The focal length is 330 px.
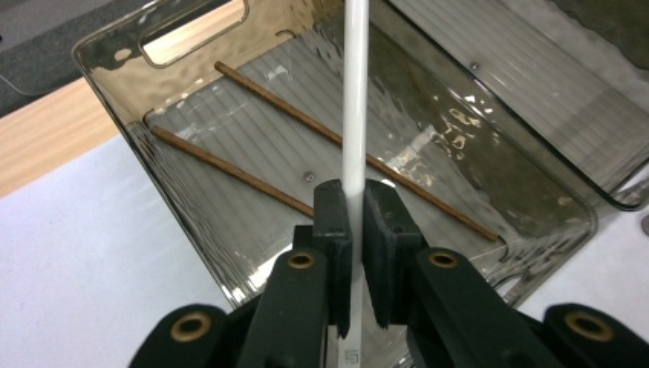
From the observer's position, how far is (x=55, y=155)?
0.273 metres

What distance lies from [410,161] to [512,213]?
0.074 metres

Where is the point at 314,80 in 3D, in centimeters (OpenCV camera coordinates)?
(-0.8, -8.5, 27.2)

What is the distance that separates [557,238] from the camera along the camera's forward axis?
16.7 cm

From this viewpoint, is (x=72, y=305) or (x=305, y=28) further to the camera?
(x=305, y=28)

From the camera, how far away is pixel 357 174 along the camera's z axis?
0.300ft

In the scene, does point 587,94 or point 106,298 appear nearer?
point 106,298

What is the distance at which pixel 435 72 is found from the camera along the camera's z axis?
7.57 inches

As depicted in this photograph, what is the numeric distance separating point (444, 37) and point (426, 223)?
169 millimetres

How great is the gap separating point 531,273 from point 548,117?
157 millimetres

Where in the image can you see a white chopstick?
(354, 100)

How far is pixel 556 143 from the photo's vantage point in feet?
0.812

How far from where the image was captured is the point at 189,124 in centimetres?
25.9

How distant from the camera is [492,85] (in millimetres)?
267

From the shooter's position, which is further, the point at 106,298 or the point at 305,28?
the point at 305,28

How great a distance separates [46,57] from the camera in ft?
3.716

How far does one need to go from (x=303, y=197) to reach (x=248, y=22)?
0.149 metres

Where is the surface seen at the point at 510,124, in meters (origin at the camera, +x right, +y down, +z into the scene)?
(0.097, -0.031, 0.173)
